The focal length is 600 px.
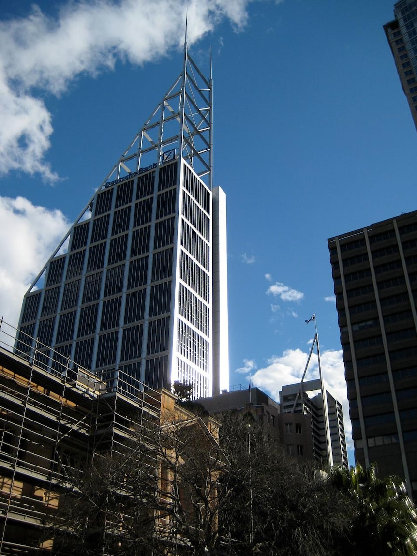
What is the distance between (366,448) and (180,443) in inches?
1719

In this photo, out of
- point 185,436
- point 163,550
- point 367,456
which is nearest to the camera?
point 163,550

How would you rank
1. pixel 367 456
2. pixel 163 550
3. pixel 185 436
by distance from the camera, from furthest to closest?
pixel 367 456, pixel 185 436, pixel 163 550

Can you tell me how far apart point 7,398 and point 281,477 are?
12446 mm

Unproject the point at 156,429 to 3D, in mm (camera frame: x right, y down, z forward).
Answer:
(-2402, 6929, 27312)

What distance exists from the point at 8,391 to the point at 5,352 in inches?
78.4

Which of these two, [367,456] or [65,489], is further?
[367,456]

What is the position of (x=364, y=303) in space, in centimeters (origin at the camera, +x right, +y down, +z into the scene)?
(1895, 311, 7250)

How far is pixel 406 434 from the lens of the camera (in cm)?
6331

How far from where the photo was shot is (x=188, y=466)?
26109 millimetres

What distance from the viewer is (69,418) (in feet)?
96.7

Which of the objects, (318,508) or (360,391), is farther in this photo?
(360,391)

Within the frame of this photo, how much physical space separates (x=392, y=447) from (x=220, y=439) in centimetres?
4068

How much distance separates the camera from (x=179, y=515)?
24328mm

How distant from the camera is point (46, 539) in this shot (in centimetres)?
2402

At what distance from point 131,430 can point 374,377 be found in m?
43.1

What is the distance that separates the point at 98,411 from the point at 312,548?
12801 millimetres

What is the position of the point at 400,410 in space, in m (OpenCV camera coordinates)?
(20.83, 14.39, 64.81)

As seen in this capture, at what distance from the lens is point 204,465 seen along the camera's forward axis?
1017 inches

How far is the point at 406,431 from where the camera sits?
6344 cm

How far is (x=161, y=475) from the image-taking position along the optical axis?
29734 mm

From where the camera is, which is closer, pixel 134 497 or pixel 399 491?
pixel 134 497

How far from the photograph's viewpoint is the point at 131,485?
25.3 m
